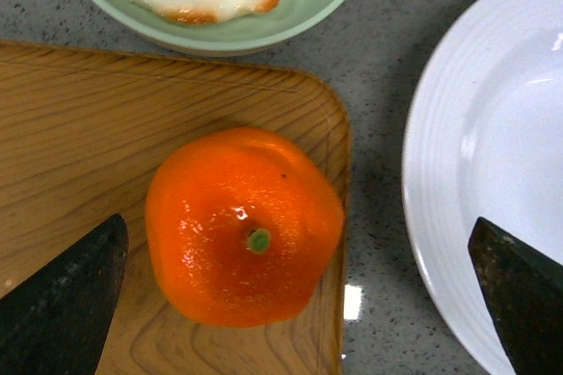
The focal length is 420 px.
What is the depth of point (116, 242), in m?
0.094
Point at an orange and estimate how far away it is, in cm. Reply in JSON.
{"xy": [245, 223], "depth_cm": 13.3}
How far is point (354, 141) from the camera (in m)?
0.215
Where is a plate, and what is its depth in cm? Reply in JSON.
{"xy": [506, 129], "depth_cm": 22.2}
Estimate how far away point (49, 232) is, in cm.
17.8
